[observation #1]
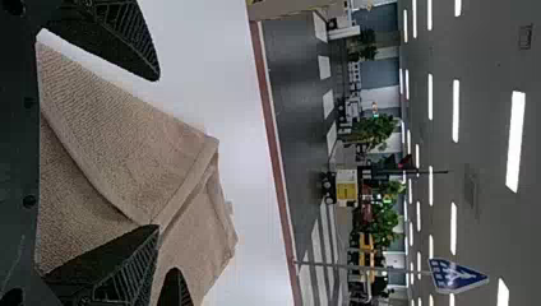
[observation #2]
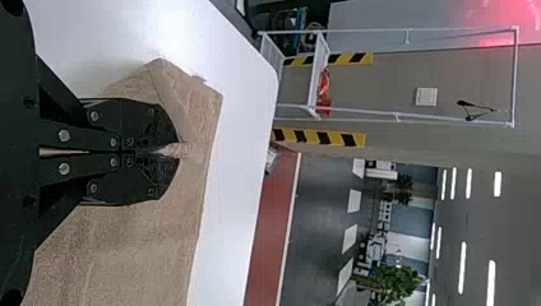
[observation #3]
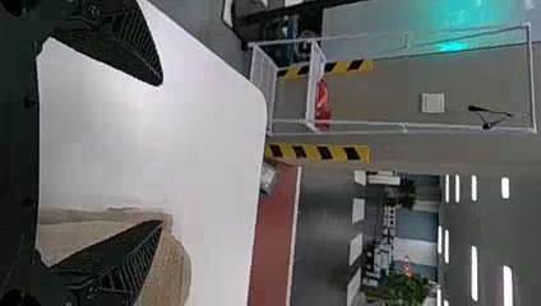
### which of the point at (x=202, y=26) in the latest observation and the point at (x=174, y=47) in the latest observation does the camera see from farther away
the point at (x=202, y=26) in the latest observation

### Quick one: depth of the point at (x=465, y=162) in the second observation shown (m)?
2.06 m

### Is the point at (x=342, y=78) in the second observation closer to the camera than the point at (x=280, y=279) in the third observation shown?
yes

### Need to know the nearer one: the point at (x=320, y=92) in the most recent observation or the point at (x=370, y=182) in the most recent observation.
the point at (x=320, y=92) in the most recent observation

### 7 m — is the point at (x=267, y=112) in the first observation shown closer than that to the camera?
yes

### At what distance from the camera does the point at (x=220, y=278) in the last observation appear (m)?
0.35 m

